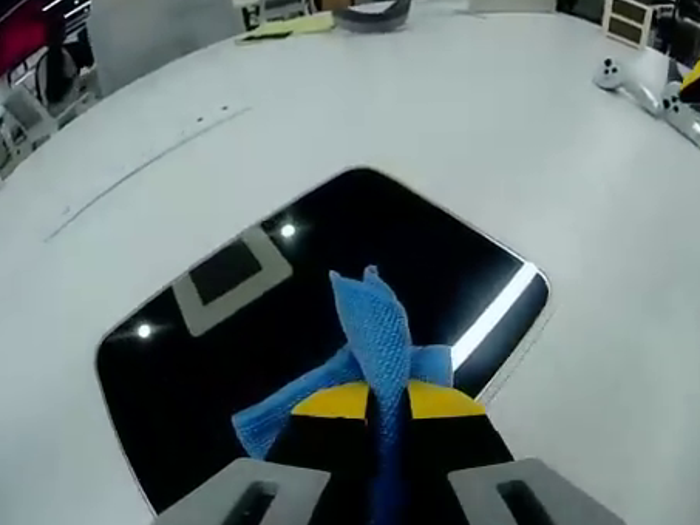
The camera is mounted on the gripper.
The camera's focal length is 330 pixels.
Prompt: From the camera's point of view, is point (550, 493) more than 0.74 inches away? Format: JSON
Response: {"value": true}

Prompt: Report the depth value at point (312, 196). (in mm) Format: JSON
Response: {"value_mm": 213}

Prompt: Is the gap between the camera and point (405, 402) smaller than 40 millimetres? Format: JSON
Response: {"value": false}

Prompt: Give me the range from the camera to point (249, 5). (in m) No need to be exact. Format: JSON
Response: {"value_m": 2.52}

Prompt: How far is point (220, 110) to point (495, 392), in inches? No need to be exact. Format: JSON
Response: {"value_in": 16}

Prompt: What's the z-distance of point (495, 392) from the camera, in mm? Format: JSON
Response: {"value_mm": 126}

